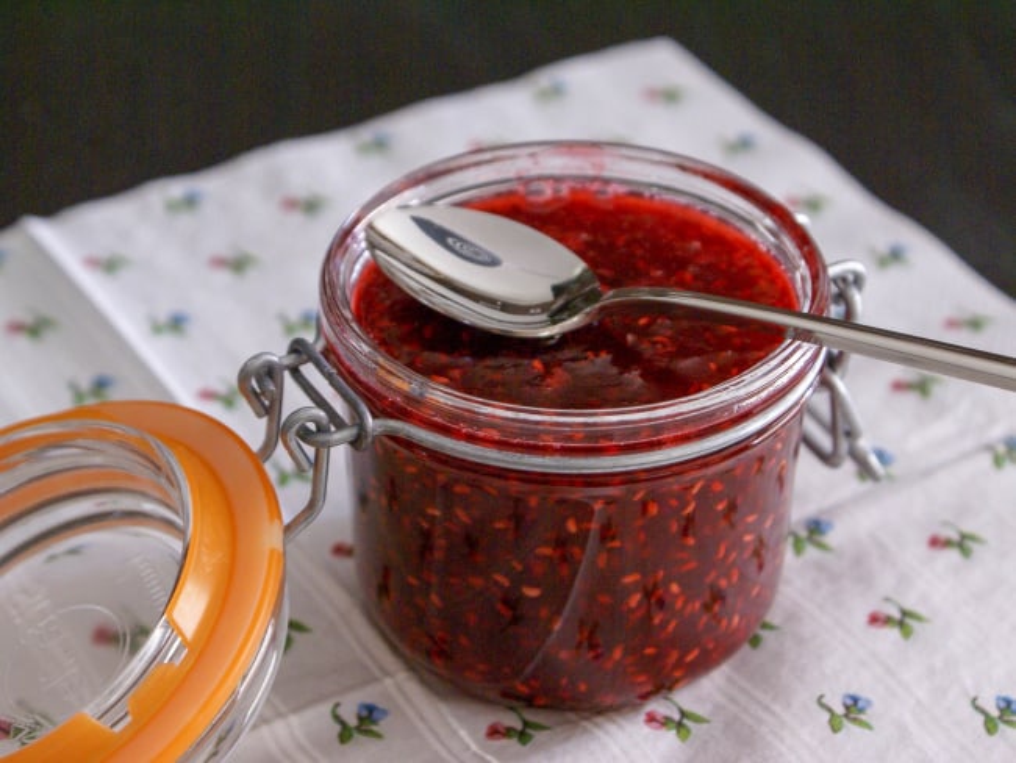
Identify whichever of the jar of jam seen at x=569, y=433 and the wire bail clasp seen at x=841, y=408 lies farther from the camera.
the wire bail clasp
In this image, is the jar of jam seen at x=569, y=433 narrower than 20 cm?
yep
